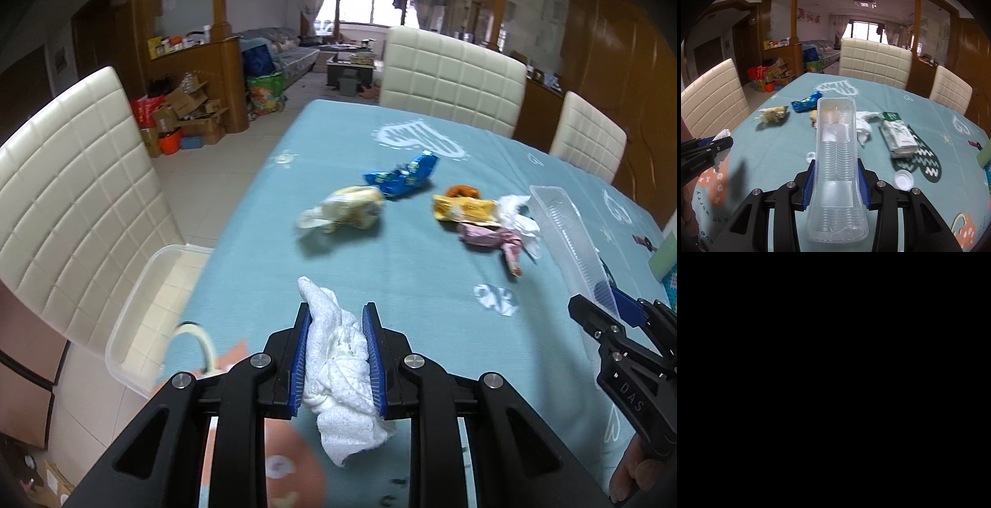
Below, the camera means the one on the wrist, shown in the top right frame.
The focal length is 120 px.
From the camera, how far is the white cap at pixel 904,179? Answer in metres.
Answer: 0.177 m
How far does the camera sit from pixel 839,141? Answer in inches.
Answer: 5.8 in
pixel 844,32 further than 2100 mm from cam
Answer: yes
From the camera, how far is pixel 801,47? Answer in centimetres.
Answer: 174.3 cm
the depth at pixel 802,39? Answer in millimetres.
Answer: 2886 mm
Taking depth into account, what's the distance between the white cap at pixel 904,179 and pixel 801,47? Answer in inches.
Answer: 94.8 in
